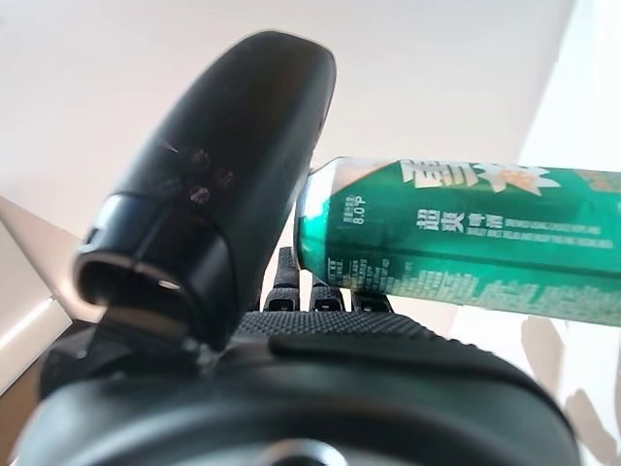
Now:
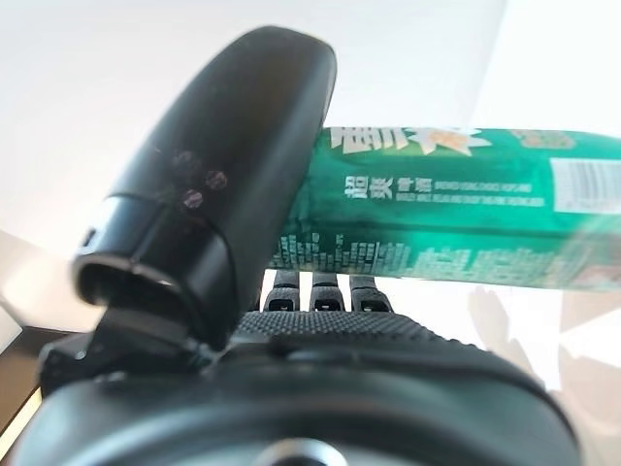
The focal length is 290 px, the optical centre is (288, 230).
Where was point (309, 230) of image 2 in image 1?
[379, 256]
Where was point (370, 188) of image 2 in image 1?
[441, 221]
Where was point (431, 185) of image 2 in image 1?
[501, 222]
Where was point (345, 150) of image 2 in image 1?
[417, 185]
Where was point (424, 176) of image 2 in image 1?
[495, 213]
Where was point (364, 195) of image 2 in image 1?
[435, 227]
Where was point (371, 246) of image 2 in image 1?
[439, 274]
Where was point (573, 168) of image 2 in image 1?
out of view
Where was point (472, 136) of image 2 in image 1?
[540, 176]
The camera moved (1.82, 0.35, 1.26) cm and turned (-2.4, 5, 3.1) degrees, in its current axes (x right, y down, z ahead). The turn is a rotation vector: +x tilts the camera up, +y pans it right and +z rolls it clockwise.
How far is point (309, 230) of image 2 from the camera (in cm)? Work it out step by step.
Match in image 1: (379, 256)
Lens distortion: small
Without the rotation = (379, 256) rotated by (2.4, -5, -3.1) degrees = (353, 239)
Disparity in x = 353 − 309 = 44 px
Pixels from centre = 353 − 288 = 65 px
Depth = (focal length × move right − pixels from centre × move ahead) ÷ disparity = (290 × 1.82 − 65 × 1.26) ÷ 44 = (527.8 − 81.9) ÷ 44 = 445.9 ÷ 44 = 10.1 cm
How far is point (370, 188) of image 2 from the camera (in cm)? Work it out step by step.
Match in image 1: (441, 221)
Lens distortion: small
Without the rotation = (441, 221) rotated by (2.4, -5, -3.1) degrees = (409, 202)
Disparity in x = 409 − 370 = 39 px
Pixels from centre = 409 − 288 = 121 px
Depth = (focal length × move right − pixels from centre × move ahead) ÷ disparity = (290 × 1.82 − 121 × 1.26) ÷ 39 = (527.8 − 152.46) ÷ 39 = 375.34 ÷ 39 = 9.6 cm
